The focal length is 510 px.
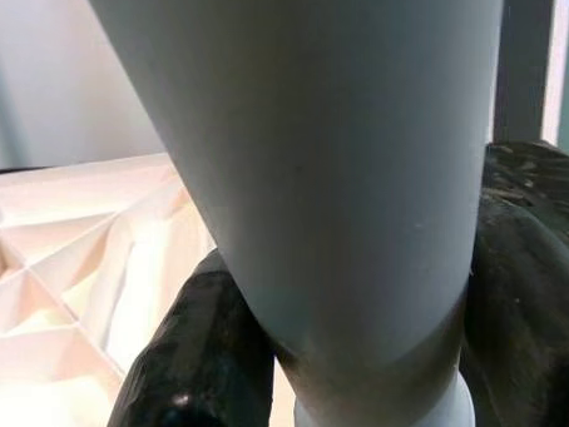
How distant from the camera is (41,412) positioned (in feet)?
0.804

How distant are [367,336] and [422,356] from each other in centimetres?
1.1

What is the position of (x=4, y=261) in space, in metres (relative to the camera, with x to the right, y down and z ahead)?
(-0.206, 0.034, 0.387)

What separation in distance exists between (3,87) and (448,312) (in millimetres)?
782

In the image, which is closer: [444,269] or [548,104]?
[444,269]

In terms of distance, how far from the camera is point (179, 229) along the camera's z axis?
397 millimetres

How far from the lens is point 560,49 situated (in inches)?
27.01

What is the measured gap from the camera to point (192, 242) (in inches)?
14.54

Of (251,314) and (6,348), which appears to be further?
(6,348)

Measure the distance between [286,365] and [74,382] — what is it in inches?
8.56

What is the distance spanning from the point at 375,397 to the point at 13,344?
0.279m

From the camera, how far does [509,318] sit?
2.41 inches

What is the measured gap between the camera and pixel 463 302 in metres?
0.070

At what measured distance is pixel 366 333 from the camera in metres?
0.063

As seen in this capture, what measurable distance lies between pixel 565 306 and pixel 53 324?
309 mm

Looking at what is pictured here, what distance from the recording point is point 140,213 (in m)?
0.455

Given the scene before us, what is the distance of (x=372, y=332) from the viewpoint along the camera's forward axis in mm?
63

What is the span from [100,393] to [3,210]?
0.307 metres

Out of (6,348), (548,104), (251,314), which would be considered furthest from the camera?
(548,104)

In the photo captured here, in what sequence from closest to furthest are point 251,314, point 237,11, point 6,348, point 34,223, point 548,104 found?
point 237,11 < point 251,314 < point 6,348 < point 34,223 < point 548,104

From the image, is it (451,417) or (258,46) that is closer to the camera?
(258,46)

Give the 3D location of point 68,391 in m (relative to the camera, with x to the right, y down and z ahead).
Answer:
(-0.103, 0.085, 0.254)

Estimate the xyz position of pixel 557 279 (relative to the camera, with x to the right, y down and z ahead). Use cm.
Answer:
(3.2, 0.8, 6.0)
